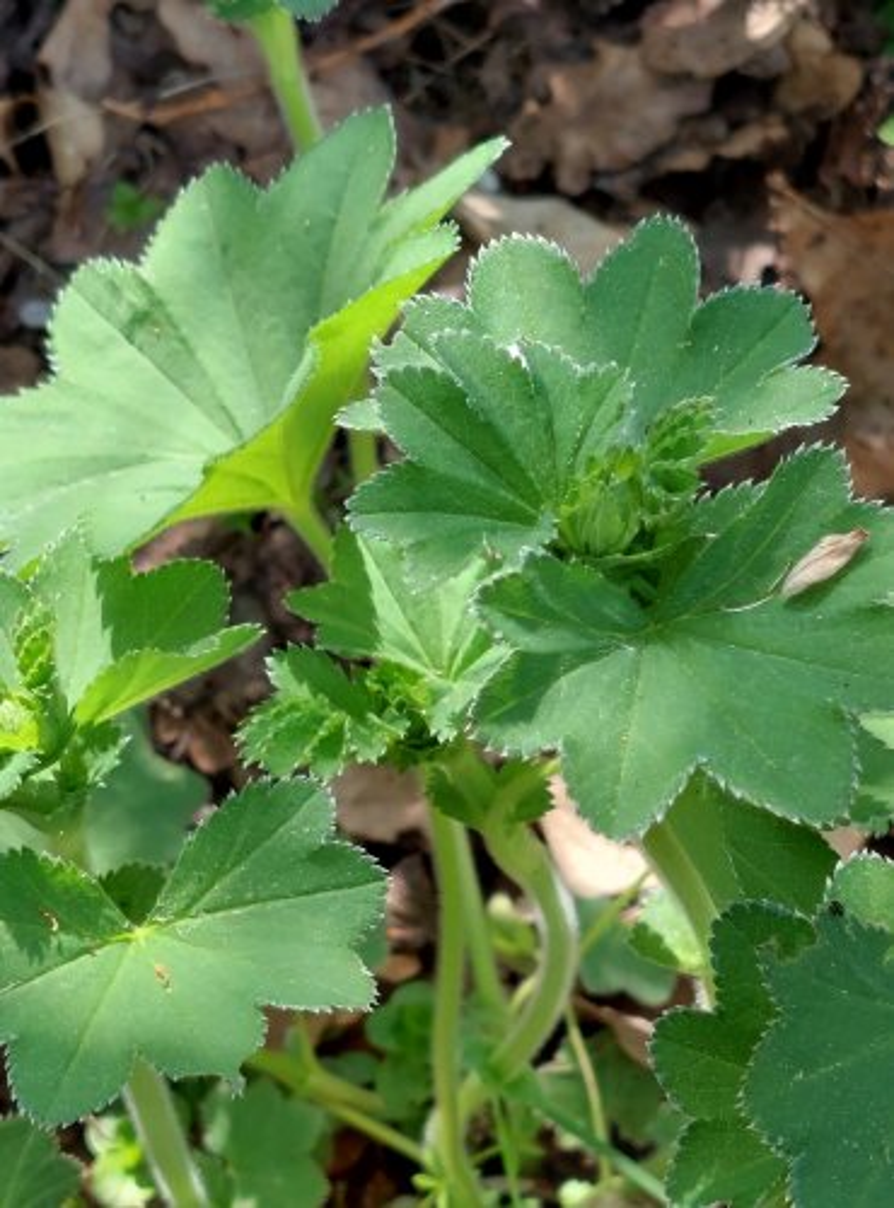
I'd like to know the width of the hairy stem at (549, 970). Report lengths in centimeters.
0.5cm
